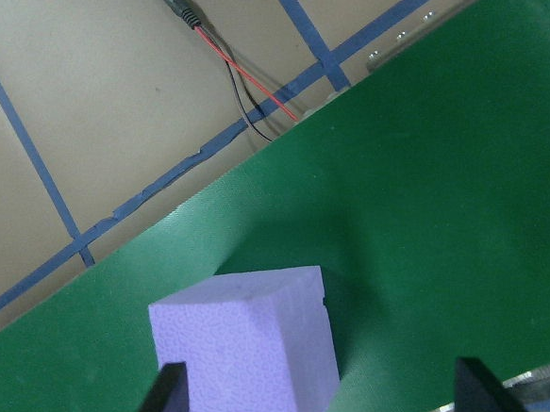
Does the camera see pixel x=402, y=312 at a greater distance than the block at x=246, y=354? Answer: Yes
what depth is pixel x=319, y=124 at
(Unit: meters) Answer: 0.210 meters
Find the distance between pixel x=402, y=312 and the block at x=246, y=354. (Unit: meters) Answer: 0.078 meters
